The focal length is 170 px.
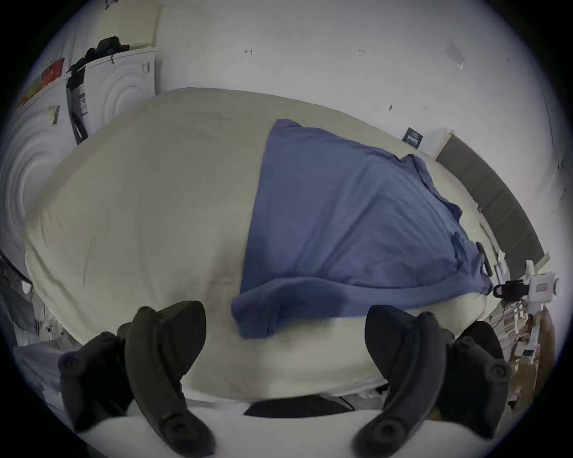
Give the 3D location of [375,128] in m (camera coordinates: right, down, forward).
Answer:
(0.556, -0.635, 0.841)

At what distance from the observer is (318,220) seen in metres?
0.222

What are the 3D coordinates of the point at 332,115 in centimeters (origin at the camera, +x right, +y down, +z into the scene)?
(22.0, -55.4, 67.9)

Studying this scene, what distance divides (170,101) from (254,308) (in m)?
0.832

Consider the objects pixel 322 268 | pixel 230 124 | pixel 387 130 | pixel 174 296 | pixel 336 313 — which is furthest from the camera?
pixel 387 130

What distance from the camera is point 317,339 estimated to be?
0.459 feet

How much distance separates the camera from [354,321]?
0.513ft

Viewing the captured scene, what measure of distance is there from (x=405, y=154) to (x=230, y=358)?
922mm

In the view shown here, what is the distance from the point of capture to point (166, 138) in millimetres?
273

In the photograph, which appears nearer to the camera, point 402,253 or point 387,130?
point 402,253

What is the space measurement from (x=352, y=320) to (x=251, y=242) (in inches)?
5.48

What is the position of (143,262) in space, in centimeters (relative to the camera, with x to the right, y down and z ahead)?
(-15.1, 3.5, 13.5)

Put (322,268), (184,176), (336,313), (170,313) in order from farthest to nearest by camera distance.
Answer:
(184,176), (322,268), (336,313), (170,313)

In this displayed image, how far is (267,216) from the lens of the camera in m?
0.207

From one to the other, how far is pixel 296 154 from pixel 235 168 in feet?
0.426

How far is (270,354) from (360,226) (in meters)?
0.199

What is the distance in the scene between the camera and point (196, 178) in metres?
0.219

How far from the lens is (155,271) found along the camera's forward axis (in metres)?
0.135

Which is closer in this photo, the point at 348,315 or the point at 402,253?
the point at 348,315

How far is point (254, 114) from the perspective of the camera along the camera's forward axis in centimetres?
43.1

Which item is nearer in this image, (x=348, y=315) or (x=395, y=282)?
(x=348, y=315)

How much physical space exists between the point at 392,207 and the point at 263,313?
0.942 ft

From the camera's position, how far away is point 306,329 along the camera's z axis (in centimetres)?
14.4
